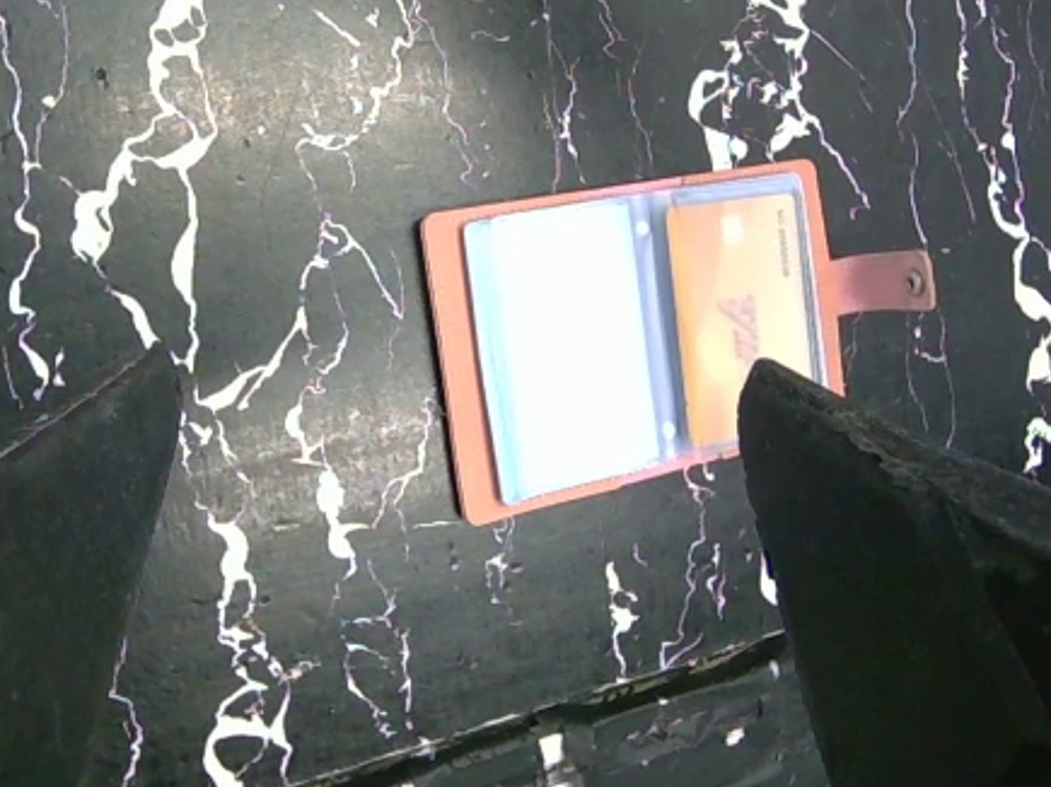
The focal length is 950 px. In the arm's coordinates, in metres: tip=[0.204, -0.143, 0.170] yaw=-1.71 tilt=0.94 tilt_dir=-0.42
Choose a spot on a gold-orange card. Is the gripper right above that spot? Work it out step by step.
Gold-orange card: at (738, 257)
Where the gripper would land: (287, 324)
Offset right in the picture ≈ 0.160 m
Offset up in the picture ≈ 0.023 m
Picture right, in the arm's axes = (cos(yaw), sin(yaw)) = (cos(-1.71), sin(-1.71)) = (-0.139, -0.990)
Picture up, in the arm's axes = (-sin(yaw), cos(yaw)) = (0.990, -0.139)
Move = offset right * picture right + offset up * picture up = 0.160 * (-0.139, -0.990) + 0.023 * (0.990, -0.139) = (0.001, -0.162) m
New position = tip + move = (0.204, -0.143) + (0.001, -0.162) = (0.205, -0.305) m
Distance to move = sqrt(0.001^2 + (-0.162)^2) = 0.162 m
Lined up (within 0.02 m)? 0.162 >= 0.02, so no
